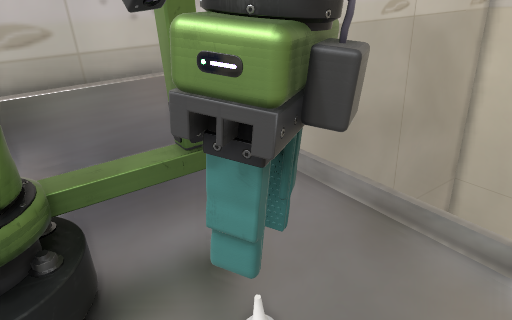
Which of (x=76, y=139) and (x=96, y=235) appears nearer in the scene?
(x=96, y=235)

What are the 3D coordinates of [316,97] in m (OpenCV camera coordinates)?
(0.026, -0.027, 0.153)

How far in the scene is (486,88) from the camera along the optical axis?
116.9 centimetres

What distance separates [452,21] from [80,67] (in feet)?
3.281

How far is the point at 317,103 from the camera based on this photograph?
0.504 feet

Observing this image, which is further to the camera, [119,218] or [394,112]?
[394,112]

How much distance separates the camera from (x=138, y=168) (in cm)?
34.7

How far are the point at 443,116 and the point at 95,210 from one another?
3.615ft

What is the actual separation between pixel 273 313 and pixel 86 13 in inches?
18.54

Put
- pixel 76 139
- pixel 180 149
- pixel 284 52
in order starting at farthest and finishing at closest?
pixel 76 139 > pixel 180 149 > pixel 284 52

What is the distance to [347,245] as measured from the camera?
1.178 ft

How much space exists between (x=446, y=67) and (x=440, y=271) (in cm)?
94.2

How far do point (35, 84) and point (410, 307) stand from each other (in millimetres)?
530

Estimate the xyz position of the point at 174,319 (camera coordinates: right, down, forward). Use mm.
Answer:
(-66, 130, 286)

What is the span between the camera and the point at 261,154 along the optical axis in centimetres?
13.8

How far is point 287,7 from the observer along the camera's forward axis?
0.132 metres

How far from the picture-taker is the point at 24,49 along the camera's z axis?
0.472m

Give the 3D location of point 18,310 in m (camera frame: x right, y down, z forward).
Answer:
(-0.164, 0.104, 0.243)

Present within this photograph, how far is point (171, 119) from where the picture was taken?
0.489 ft

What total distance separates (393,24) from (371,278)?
0.753 meters

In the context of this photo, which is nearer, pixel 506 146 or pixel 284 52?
pixel 284 52

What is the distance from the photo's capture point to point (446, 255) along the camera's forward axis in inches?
13.28

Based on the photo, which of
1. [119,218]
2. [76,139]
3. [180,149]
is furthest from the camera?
[76,139]
